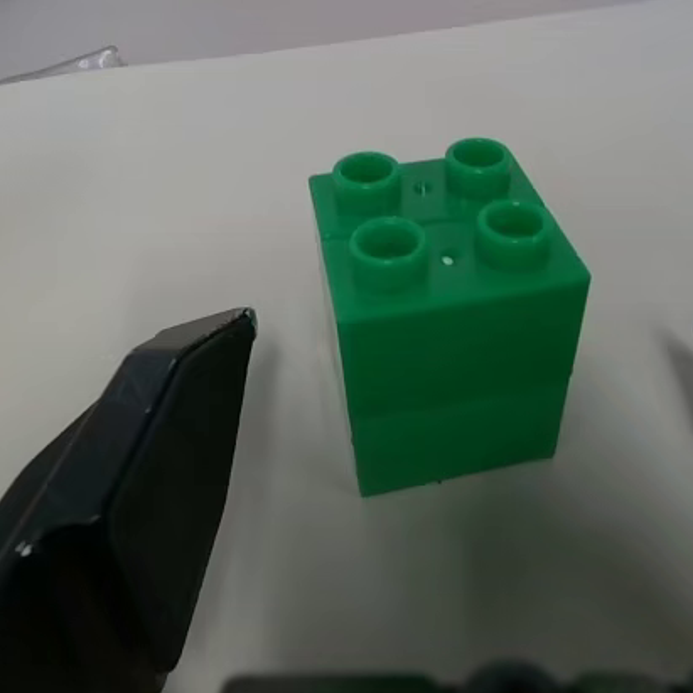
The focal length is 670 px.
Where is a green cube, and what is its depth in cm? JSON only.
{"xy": [456, 280], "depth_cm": 8.2}
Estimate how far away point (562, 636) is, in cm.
8.5
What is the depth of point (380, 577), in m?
0.092
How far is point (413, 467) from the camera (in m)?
0.099
